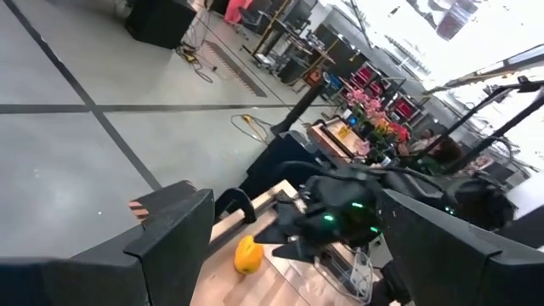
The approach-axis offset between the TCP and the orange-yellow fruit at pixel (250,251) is 13in.
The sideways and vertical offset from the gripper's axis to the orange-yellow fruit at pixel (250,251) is 2in to the left and 11in down.
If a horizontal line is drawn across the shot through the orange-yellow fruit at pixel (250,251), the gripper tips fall above it.
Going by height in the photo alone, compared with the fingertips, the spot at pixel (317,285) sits lower.
